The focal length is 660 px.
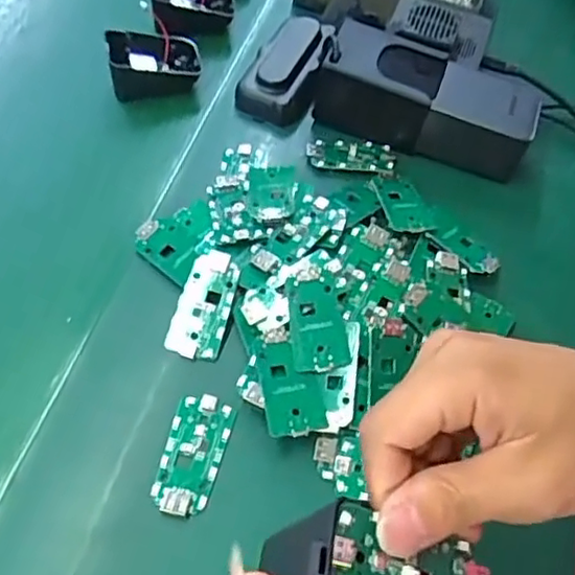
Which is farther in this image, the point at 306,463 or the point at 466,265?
the point at 466,265

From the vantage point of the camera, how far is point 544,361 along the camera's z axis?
0.24 meters

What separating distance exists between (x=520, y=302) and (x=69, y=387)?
28.1 centimetres

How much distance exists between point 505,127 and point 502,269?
101mm

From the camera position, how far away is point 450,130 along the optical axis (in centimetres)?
46.4

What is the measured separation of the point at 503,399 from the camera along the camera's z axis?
0.23m

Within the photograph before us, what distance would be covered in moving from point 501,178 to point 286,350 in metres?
0.22

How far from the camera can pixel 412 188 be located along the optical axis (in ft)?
1.53

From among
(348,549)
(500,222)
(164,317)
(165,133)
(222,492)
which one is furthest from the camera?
(165,133)

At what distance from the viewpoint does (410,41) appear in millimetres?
478

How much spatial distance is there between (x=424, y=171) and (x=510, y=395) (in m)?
0.29

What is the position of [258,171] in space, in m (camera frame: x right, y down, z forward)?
(-0.020, -0.081, 0.466)

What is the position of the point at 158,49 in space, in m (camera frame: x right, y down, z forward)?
(-0.100, -0.185, 0.517)

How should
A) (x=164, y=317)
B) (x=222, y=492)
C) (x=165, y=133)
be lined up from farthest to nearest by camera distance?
(x=165, y=133), (x=164, y=317), (x=222, y=492)

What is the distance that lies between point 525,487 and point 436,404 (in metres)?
0.04

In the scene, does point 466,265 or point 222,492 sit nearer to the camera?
point 222,492

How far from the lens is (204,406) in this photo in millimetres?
381

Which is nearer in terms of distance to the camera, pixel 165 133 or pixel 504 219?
pixel 504 219

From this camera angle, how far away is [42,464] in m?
0.36

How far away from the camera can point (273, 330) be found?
0.39 m

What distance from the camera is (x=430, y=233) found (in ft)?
1.43

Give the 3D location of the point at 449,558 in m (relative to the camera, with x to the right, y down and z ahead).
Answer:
(0.060, 0.100, 0.245)

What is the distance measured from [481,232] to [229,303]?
0.598 ft
